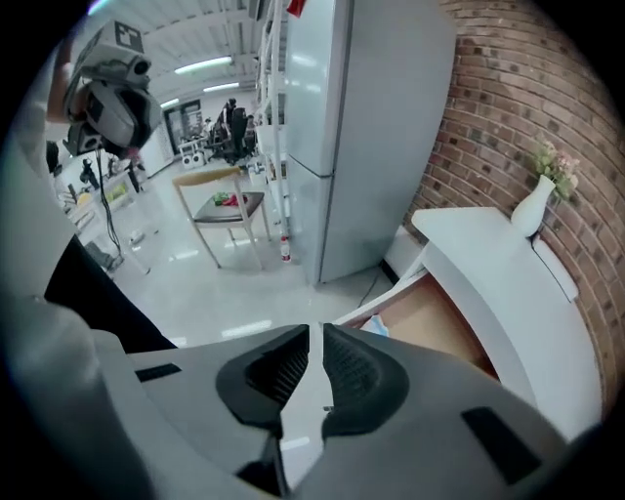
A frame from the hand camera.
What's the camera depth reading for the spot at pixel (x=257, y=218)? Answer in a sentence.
I'd estimate 153.6cm.

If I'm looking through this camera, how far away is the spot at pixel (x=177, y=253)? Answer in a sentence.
I'd say 112.7cm.

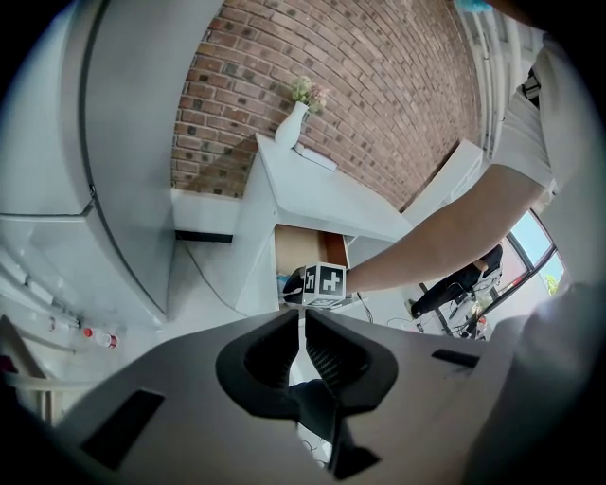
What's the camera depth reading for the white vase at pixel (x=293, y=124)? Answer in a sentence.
I'd estimate 56.2cm.

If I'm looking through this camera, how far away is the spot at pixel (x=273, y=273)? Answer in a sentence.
I'd say 34.2cm.

